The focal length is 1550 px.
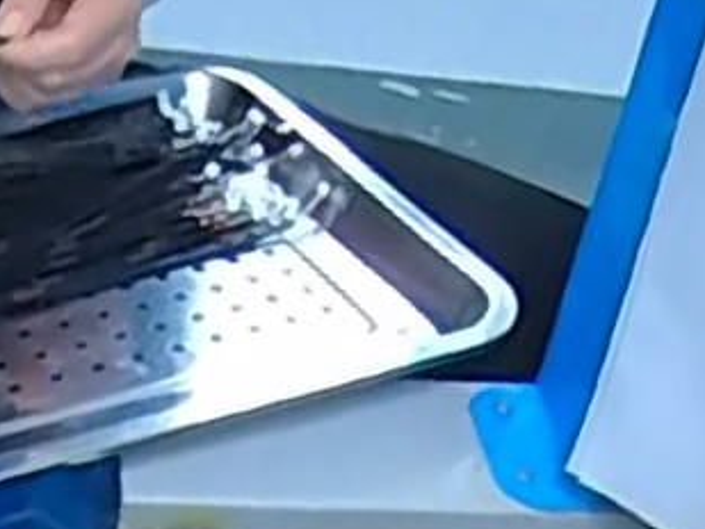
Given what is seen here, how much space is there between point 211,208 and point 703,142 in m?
0.281

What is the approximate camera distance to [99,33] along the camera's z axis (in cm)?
73.9

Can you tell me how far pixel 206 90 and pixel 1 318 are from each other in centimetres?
22.3

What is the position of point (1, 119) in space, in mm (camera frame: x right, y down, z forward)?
(-175, -73, 759)

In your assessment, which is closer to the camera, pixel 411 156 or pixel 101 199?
pixel 101 199

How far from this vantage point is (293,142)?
0.792 meters

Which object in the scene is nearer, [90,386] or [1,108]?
[90,386]

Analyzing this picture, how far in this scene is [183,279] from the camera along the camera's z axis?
71.5cm

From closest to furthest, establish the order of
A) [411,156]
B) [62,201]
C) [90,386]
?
[90,386] → [62,201] → [411,156]

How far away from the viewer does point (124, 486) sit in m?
0.593

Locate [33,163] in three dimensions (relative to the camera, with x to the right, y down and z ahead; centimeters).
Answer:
(-15.8, -5.1, 75.6)

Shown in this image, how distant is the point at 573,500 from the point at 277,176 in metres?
0.243

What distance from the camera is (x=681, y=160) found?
1.869 ft

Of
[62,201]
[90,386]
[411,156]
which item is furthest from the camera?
[411,156]

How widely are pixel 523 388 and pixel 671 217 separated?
13.6 cm

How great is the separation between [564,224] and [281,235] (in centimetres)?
15.2

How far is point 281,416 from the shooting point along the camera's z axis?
2.083ft

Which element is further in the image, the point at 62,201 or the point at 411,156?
the point at 411,156

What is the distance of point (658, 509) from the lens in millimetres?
587

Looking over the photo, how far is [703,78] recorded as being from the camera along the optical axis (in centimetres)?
56.1

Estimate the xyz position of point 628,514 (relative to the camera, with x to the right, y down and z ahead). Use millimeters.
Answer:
(109, 99, 627)

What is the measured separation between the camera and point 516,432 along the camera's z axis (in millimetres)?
658

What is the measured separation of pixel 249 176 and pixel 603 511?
25.5cm
